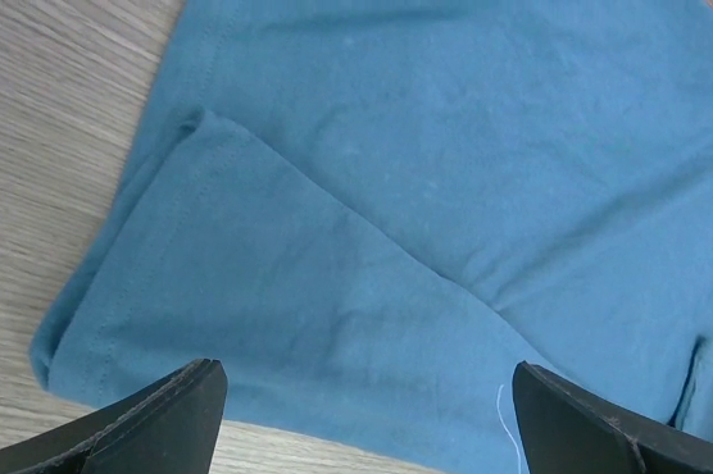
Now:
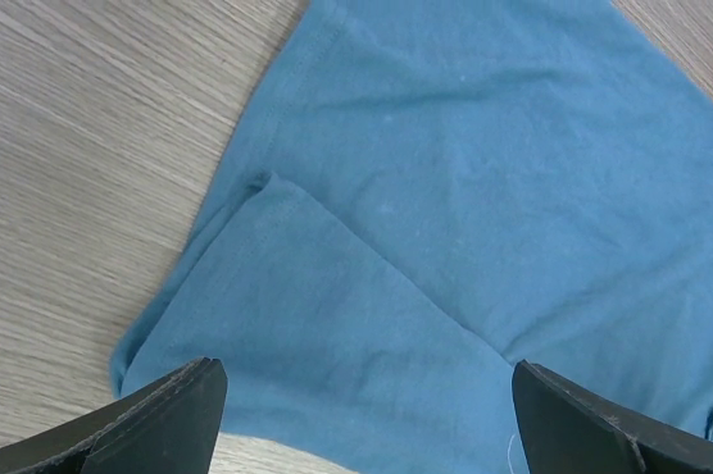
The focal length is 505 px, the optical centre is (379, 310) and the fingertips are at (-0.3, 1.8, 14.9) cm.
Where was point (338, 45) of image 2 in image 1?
out of view
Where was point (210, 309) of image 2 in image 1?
[147, 278]
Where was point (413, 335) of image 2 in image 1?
[386, 290]
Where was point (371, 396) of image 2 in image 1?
[342, 362]
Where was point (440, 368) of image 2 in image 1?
[419, 324]
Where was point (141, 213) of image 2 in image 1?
[53, 173]
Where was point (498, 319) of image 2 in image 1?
[480, 267]
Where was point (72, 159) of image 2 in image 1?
out of view
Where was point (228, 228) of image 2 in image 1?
[159, 180]
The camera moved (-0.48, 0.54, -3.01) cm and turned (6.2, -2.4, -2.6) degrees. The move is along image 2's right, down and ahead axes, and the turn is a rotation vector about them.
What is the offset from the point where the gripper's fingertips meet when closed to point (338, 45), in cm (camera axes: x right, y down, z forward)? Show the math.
Match in image 1: out of view, so can't triangulate
Depth by eye: about 25.7 cm
Right of the camera = (x - centre x) * depth / focal length = (338 - 379) * 25.7 / 505 = -2.1 cm
Down from the camera = (y - centre y) * depth / focal length = (45 - 310) * 25.7 / 505 = -13.5 cm
From the fingertips = (right, down, depth) - fingertips = (-2.1, -13.5, 25.7) - (-0.3, 1.8, 14.9) = (-1.8, -15.3, 10.8) cm
Between the fingers? no
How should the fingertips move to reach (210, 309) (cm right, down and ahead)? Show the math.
Match in image 1: (147, 278)
Lens distortion: small
With the camera's turn undone = (147, 278) rotated by (-6.2, 2.4, 2.6) degrees = (173, 323)
Disparity in x = 173 - 210 = -37 px
Pixels from centre = 173 - 379 = -206 px
Depth = (focal length * move right - pixels from centre * move ahead) / disparity = (505 * (-0.48) - (-206) * (-3.01)) / (-37) = (-242.4 - 620.06) / (-37) = -862.46 / (-37) = 23.3 cm
Right of the camera = (x - centre x) * depth / focal length = (210 - 379) * 23.3 / 505 = -7.8 cm
Down from the camera = (y - centre y) * depth / focal length = (309 - 310) * 23.3 / 505 = 0.0 cm
From the fingertips = (right, down, depth) - fingertips = (-7.8, 0.0, 23.3) - (-0.3, 1.8, 14.9) = (-7.5, -1.8, 8.4) cm
Between the fingers? no
